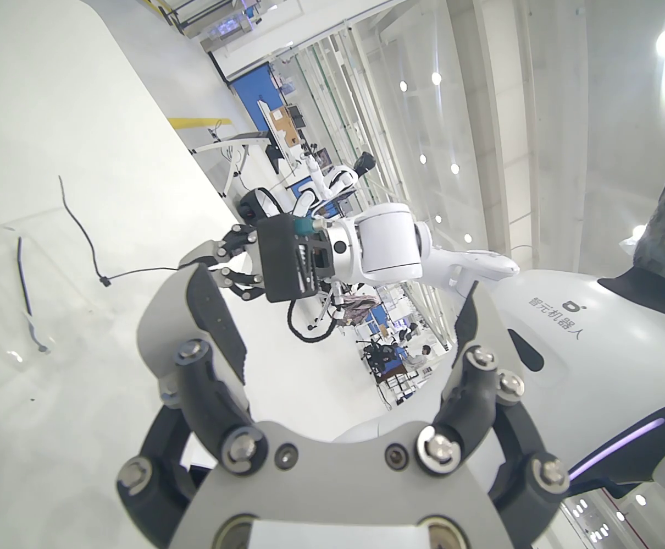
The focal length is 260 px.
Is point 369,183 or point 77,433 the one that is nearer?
point 77,433

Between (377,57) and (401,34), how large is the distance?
682mm

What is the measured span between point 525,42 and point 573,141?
1.308 metres

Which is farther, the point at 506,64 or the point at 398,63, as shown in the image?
the point at 398,63

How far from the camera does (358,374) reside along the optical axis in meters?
4.335

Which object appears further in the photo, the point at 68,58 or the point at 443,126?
the point at 443,126

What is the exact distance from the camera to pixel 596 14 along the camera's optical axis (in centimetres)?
182.7

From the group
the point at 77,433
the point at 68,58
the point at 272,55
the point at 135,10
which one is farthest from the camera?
the point at 272,55

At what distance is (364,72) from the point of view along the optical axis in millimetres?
5086

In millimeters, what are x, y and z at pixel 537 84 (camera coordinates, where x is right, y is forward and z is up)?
(2498, 2900, 2325)

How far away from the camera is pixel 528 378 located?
312 mm

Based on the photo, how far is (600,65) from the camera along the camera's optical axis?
2036 millimetres

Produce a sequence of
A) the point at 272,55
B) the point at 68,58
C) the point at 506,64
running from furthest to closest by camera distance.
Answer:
1. the point at 272,55
2. the point at 506,64
3. the point at 68,58

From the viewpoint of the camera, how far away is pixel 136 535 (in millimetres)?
195

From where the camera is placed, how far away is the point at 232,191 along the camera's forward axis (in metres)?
2.969

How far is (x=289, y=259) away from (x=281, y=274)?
0.042ft

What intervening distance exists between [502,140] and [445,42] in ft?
5.589

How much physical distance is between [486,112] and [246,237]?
479.4 cm

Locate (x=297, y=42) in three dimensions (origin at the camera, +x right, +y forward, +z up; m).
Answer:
(-0.596, 4.119, 3.790)

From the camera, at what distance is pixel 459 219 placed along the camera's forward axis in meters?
5.541

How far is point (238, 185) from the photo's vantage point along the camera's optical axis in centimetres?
324.6

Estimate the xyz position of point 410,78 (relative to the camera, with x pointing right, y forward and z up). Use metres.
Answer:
(1.441, 4.698, 3.657)

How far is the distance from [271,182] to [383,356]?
3841mm
